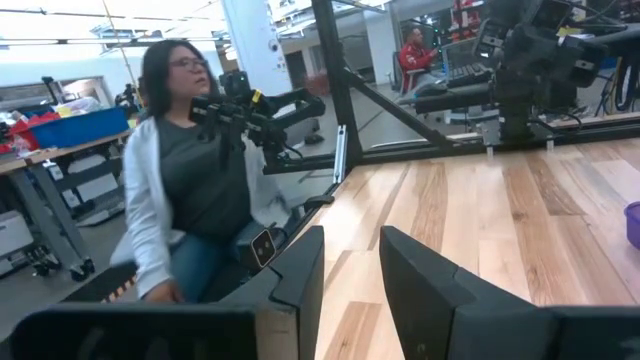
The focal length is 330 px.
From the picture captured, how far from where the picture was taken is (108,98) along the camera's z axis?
4.16 meters

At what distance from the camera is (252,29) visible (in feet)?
9.43

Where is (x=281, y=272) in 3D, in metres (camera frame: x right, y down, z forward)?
(-0.008, 0.020, 0.071)

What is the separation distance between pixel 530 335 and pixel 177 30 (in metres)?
5.22

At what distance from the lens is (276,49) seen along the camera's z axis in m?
2.93

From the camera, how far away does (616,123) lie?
61.6 cm

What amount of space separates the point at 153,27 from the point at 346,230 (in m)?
4.91

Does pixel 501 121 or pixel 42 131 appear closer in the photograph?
pixel 501 121

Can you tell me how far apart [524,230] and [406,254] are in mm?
408

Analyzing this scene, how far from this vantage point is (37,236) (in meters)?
2.15

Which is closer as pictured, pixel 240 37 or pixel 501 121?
pixel 501 121

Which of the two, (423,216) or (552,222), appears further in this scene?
(423,216)

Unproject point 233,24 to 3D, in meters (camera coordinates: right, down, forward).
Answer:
(-0.766, -1.384, 2.853)

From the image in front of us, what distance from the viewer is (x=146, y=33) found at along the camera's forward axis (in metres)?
4.30

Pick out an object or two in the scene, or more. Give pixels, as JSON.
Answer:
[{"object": "person", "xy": [190, 180]}]

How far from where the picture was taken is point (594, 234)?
372mm

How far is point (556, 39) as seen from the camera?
46.1 cm

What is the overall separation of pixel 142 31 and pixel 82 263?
340.3cm
